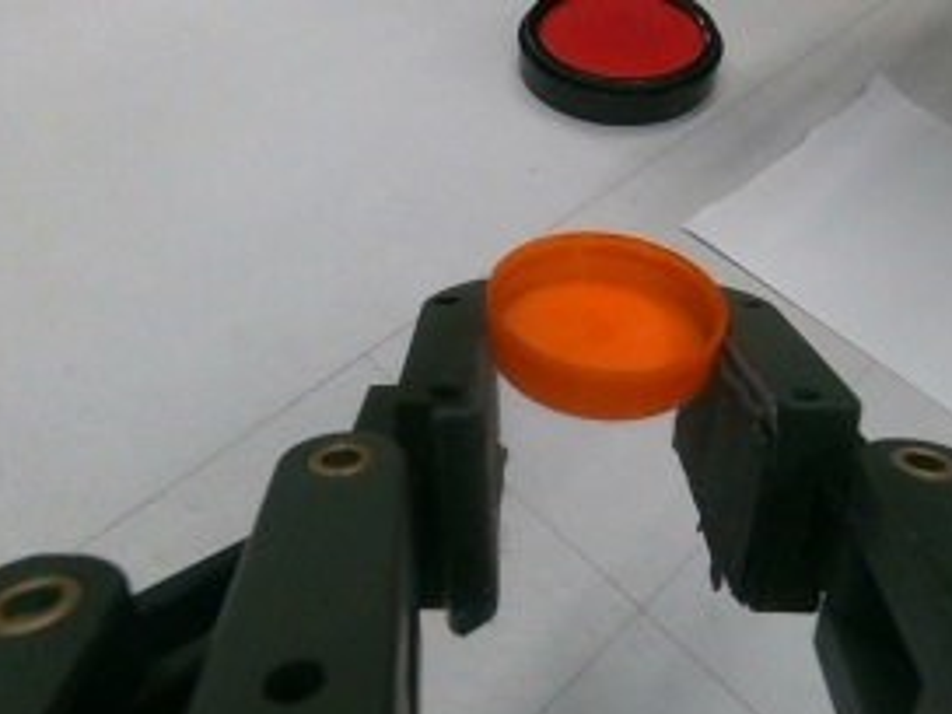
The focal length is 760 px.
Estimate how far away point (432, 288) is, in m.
0.21
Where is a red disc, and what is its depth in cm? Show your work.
Pixel: (624, 40)
Opposite edges: (540, 40), (701, 40)
Apparent span = 701 - 540 = 161 px
Real span ≈ 5.4 cm
Distance from the camera = focal length * real span / apparent span = 760 * 5.4 / 161 = 25.5 cm
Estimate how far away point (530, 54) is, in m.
0.25
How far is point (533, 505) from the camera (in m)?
0.17
